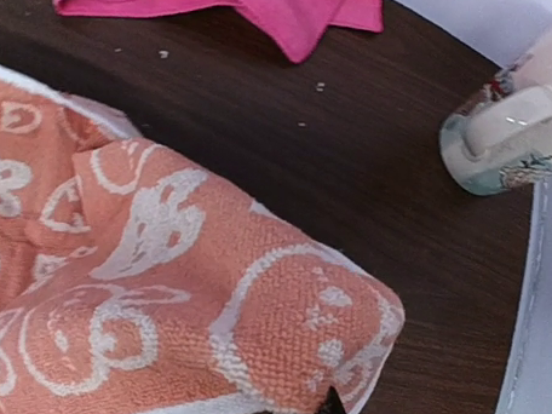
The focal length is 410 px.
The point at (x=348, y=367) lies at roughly 0.096 metres from the camera.
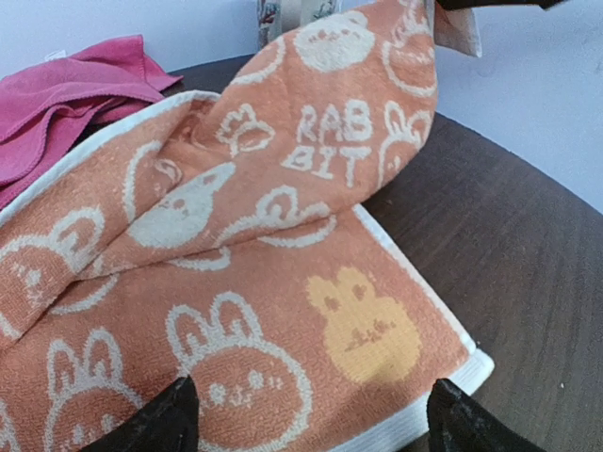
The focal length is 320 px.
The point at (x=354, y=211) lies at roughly 0.178 metres from the camera.
